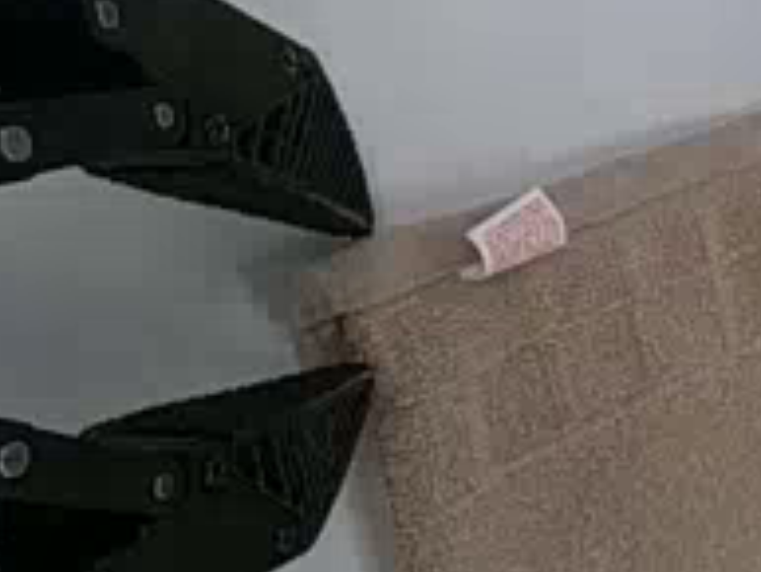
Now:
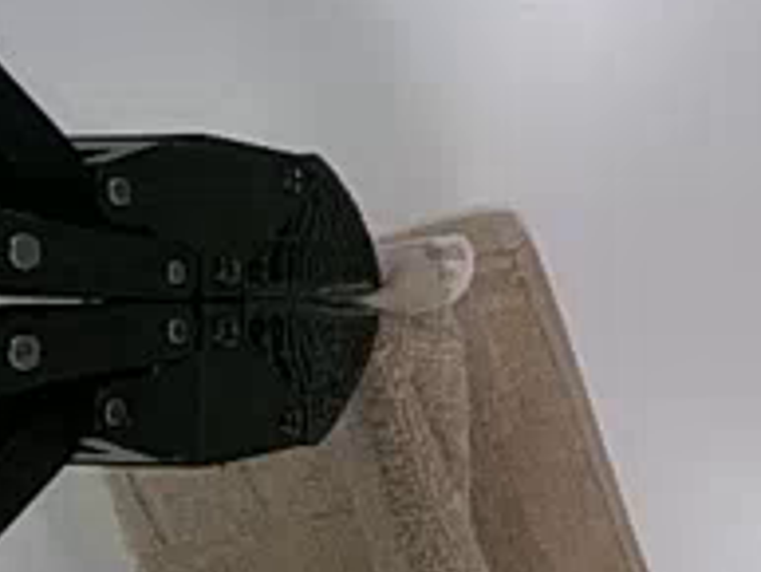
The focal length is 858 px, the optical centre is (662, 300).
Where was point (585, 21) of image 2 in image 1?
out of view
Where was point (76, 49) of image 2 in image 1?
out of view
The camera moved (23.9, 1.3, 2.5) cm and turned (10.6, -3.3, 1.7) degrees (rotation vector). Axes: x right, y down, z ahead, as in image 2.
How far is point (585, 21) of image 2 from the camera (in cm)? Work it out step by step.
In image 1: out of view, so can't triangulate
Estimated depth: about 38.2 cm
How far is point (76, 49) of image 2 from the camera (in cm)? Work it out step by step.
In image 1: out of view, so can't triangulate
Estimated depth: about 27.9 cm
